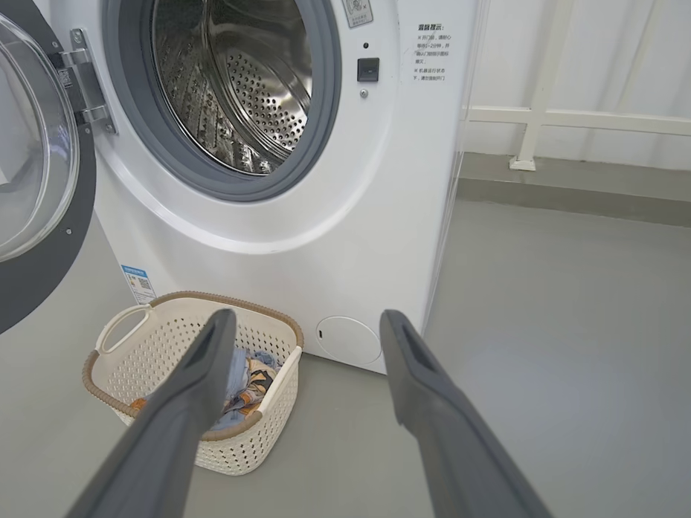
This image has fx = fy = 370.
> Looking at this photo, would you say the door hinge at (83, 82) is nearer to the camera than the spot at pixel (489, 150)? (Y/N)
Y.
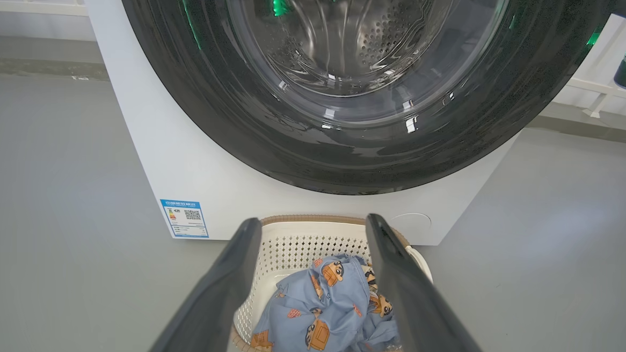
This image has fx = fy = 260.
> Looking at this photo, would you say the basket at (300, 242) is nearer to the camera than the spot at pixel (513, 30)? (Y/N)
N.
